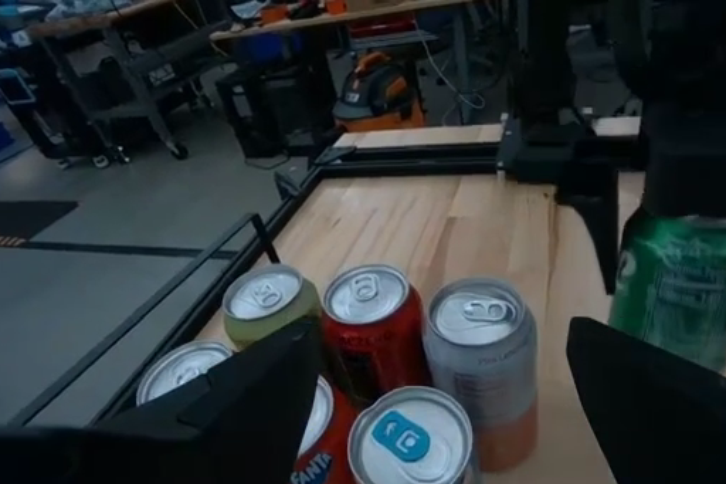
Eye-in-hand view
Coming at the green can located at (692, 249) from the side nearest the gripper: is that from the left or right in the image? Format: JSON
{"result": "left"}
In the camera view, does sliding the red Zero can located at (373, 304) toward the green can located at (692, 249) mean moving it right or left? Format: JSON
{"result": "right"}
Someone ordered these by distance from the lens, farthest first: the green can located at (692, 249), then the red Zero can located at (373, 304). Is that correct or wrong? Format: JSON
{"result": "wrong"}
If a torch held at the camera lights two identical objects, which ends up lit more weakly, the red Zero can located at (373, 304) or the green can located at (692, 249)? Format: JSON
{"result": "the red Zero can"}
